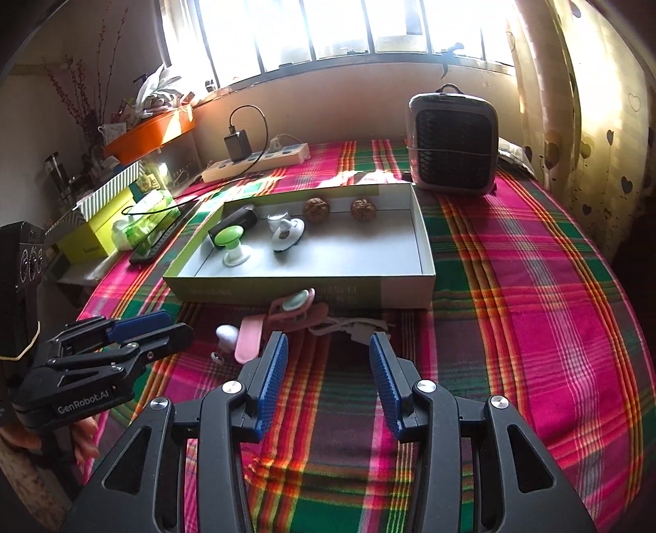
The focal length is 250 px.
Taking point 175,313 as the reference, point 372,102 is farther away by 258 millimetres.
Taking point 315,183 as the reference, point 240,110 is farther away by 170 millimetres.
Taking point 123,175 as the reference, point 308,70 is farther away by 75 millimetres.
